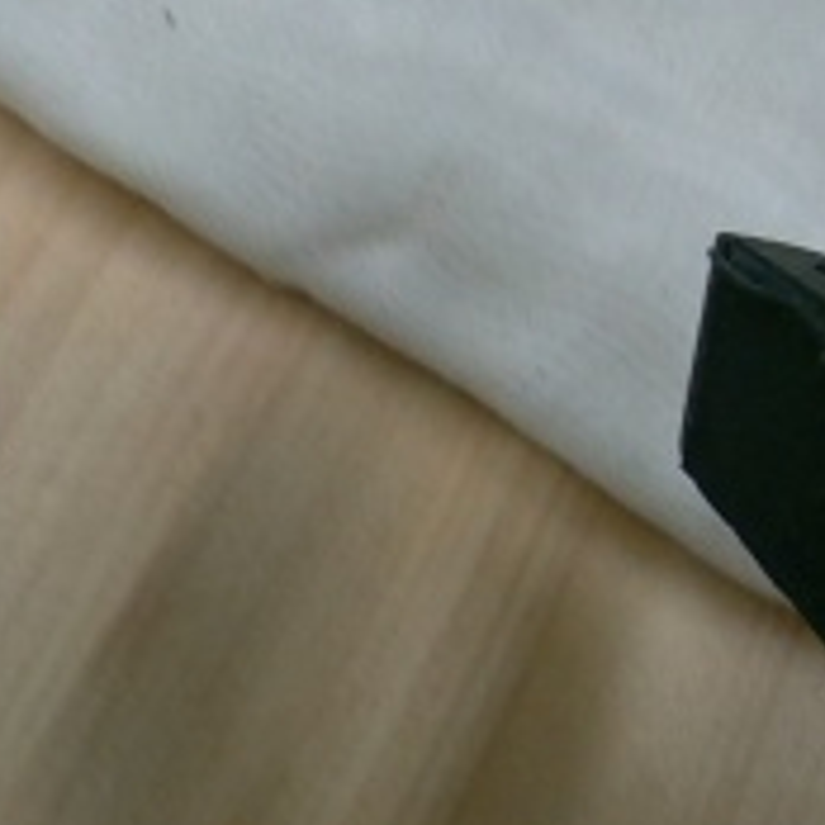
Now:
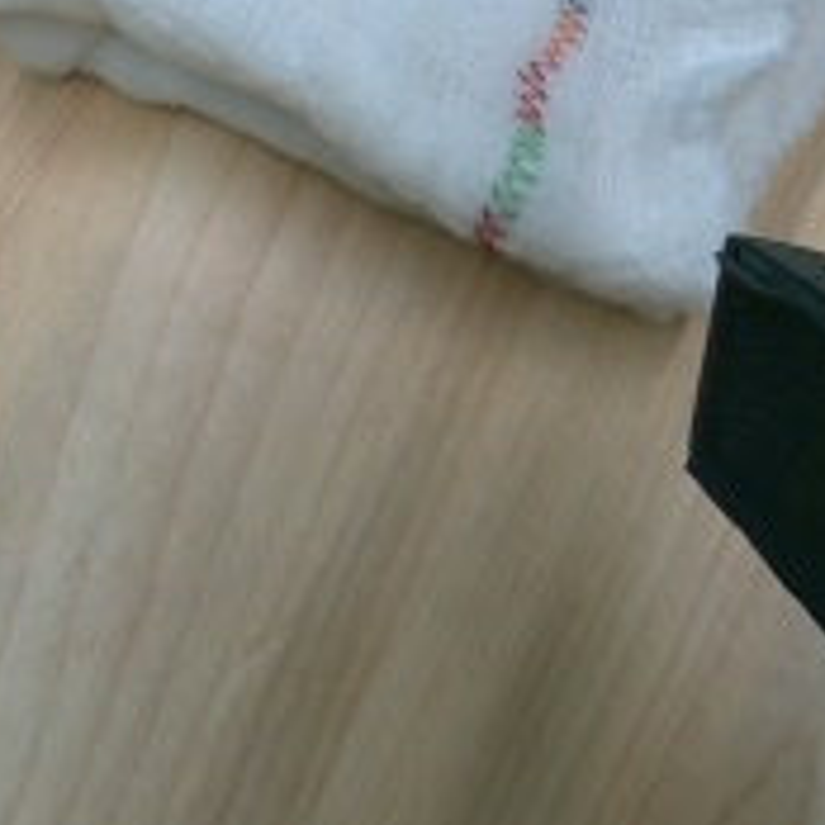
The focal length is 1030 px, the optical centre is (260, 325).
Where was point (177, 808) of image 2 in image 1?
out of view
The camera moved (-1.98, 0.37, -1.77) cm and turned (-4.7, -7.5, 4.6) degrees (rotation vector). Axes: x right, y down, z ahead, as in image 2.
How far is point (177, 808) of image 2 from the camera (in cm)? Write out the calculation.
Match in image 1: out of view, so can't triangulate
Depth by eye: about 13.4 cm
